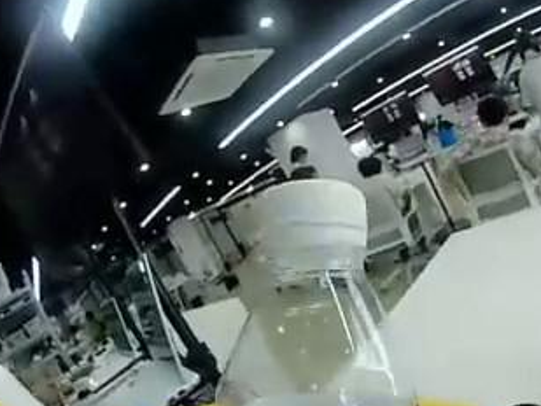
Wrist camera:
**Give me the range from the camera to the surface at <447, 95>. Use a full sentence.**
The distance from the camera to the surface at <447, 95> is 297 centimeters.

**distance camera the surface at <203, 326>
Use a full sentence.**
The depth of the surface at <203, 326> is 202 centimeters.

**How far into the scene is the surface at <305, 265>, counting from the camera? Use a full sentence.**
In this image, the depth of the surface at <305, 265> is roughly 9 centimeters.

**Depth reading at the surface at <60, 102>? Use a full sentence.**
The distance between the camera and the surface at <60, 102> comes out to 57 centimeters.

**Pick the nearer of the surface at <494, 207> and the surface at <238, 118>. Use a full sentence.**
Of the surface at <494, 207> and the surface at <238, 118>, the camera is closer to the surface at <494, 207>.

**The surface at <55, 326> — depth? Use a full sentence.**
The distance between the camera and the surface at <55, 326> comes out to 373 centimeters.

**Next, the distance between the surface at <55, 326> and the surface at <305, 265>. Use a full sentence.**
The estimated distance from the surface at <305, 265> to the surface at <55, 326> is 470 centimeters.

